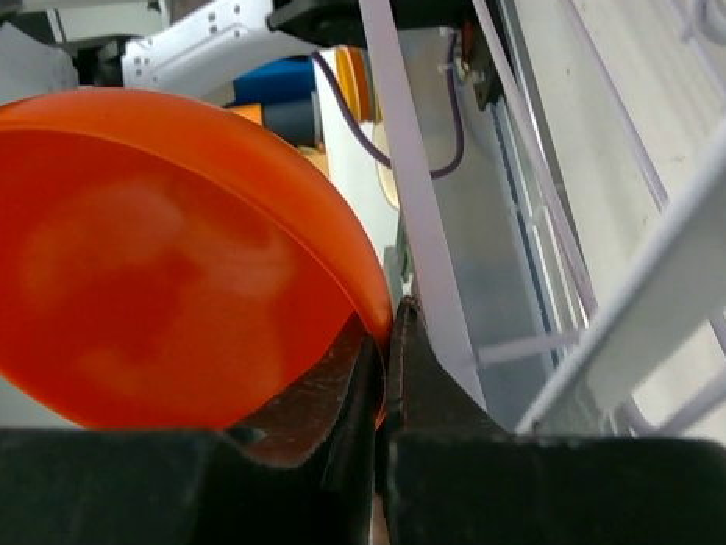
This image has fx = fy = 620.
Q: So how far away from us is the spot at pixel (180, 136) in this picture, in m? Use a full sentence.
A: From the lens, the spot at pixel (180, 136) is about 0.113 meters away.
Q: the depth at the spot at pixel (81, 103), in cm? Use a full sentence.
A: The camera is separated from the spot at pixel (81, 103) by 11.6 centimeters.
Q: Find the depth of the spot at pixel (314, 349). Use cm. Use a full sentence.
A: The distance from the camera to the spot at pixel (314, 349) is 17.7 centimeters.
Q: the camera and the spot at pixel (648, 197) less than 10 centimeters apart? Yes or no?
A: No.
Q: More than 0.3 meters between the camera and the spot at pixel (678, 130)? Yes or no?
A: No.
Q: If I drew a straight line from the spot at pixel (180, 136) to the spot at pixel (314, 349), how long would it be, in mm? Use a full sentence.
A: The vector from the spot at pixel (180, 136) to the spot at pixel (314, 349) has a length of 82 millimeters.
